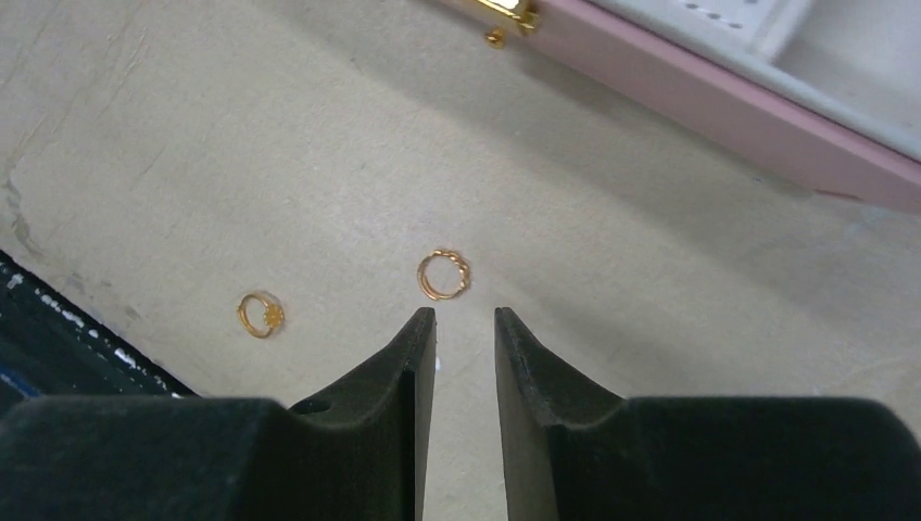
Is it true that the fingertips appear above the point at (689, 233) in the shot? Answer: No
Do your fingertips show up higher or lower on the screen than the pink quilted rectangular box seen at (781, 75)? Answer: Lower
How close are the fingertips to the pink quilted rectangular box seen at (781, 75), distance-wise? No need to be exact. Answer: Roughly 0.10 meters
